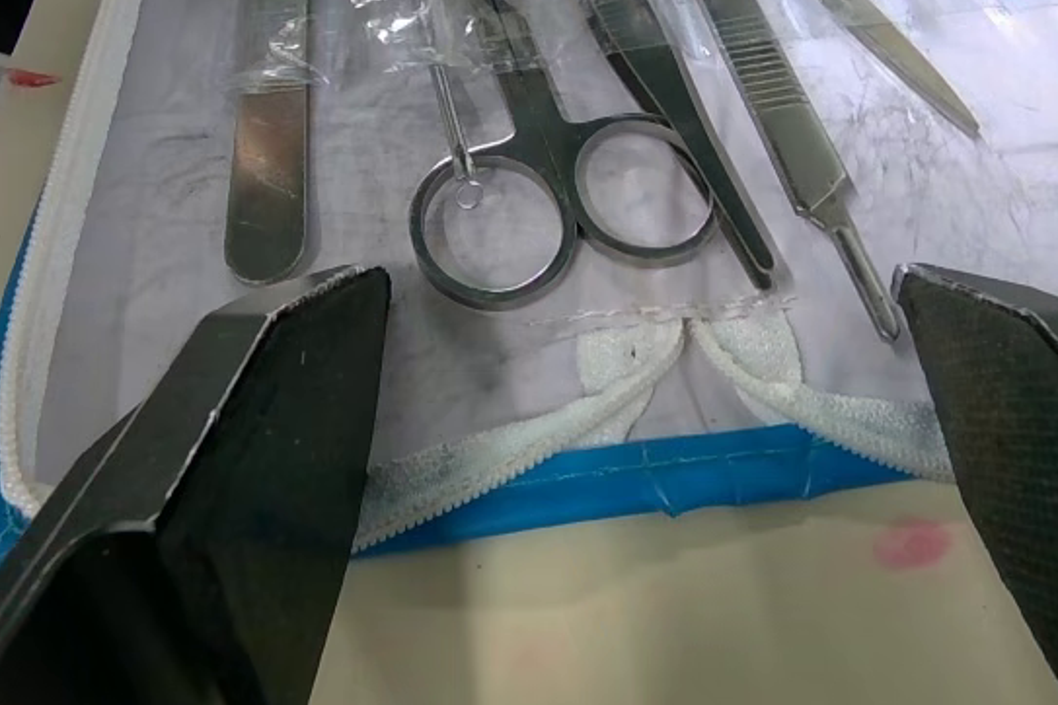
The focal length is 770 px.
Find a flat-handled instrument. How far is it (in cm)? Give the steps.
Pixel: (271, 73)
Edge pixels: (240, 38), (312, 41)
Span in the image = √((312 − 240)² + (41 − 38)²) = 72 px
Physical span ≈ 1.1 cm
Distance from the camera = focal length × physical span ÷ span in the image = 770 × 1.1 ÷ 72 = 11.8 cm
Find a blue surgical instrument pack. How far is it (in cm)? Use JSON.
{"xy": [581, 197], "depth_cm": 10.8}
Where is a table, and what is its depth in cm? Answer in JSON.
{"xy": [717, 600], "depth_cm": 8.1}
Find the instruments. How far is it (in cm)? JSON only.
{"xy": [521, 80], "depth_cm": 12.1}
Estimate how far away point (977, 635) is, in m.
0.079
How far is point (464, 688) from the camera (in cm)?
7.7
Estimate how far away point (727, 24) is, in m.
0.129
